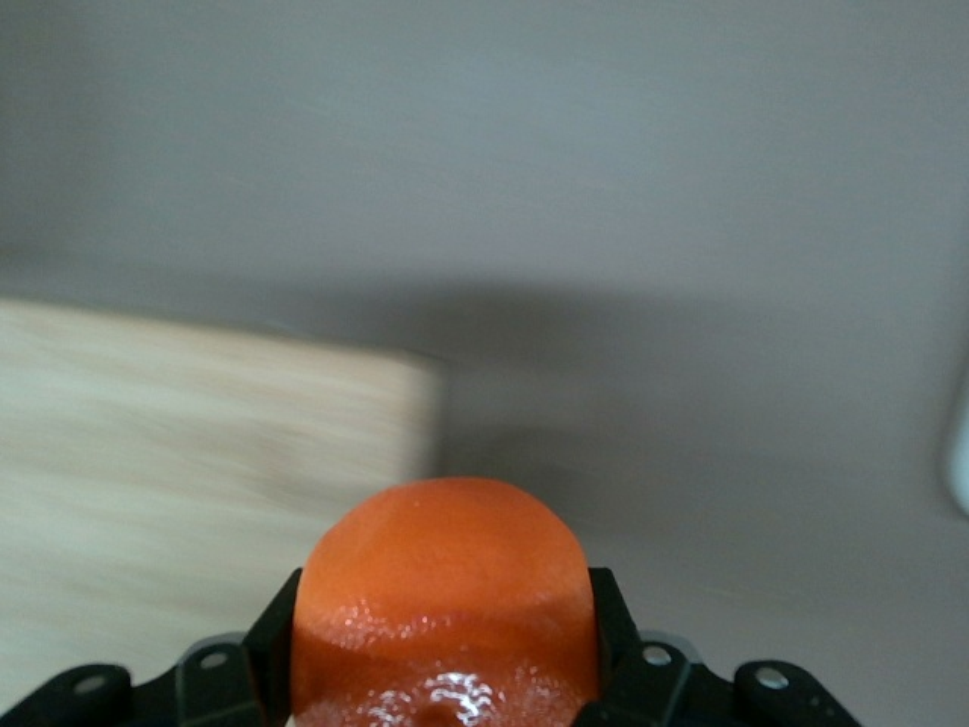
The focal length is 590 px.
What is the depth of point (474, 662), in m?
0.121
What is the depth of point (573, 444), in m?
0.251
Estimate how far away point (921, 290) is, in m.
0.231
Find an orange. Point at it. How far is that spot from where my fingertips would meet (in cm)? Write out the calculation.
Where the fingertips would meet: at (452, 591), depth ≈ 16.4 cm
Orange: at (445, 612), depth ≈ 12.5 cm
Ahead = object depth - fingertip depth = 12.5 - 16.4 = -3.9 cm
Right of the fingertips ≈ 0.1 cm
Down from the fingertips ≈ -1.0 cm
Distance = √(ahead² + right² + down²) = √((-3.9)² + 0.1² + (-1.0)²) = 4.0 cm
